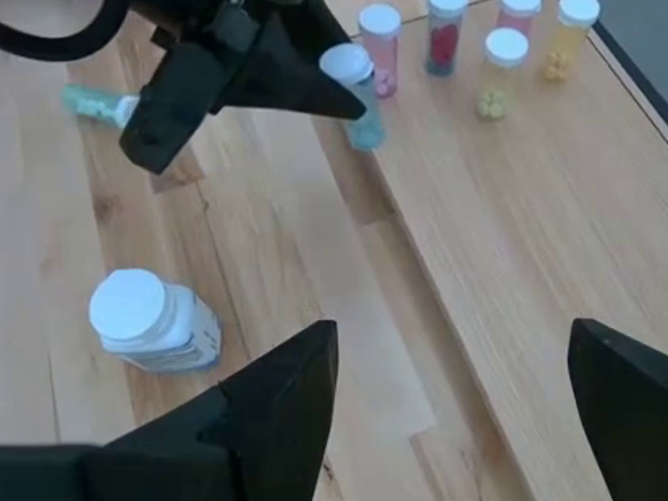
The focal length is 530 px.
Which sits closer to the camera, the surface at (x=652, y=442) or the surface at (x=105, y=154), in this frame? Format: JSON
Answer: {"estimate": "surface at (x=652, y=442)"}
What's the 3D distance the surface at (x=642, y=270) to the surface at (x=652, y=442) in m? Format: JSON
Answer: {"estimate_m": 0.277}
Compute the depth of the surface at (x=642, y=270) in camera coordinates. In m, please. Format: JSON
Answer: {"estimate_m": 0.303}
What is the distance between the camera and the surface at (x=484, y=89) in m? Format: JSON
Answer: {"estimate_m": 0.347}
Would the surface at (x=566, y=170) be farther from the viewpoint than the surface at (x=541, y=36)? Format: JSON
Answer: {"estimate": false}
